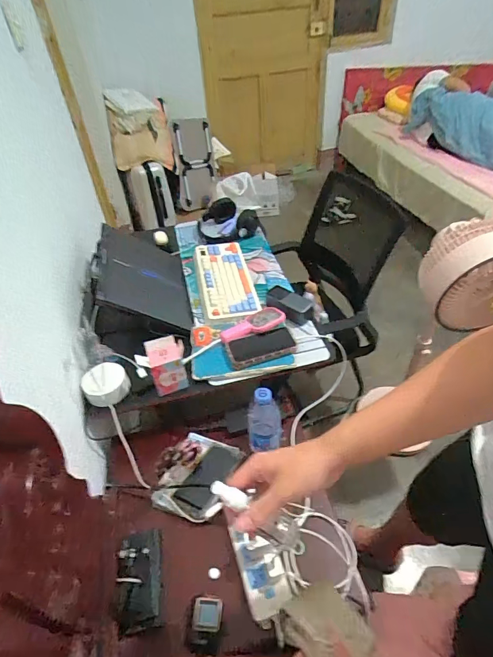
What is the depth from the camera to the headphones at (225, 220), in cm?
133.6
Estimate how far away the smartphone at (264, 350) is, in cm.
92.2
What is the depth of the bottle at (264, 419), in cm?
84.6
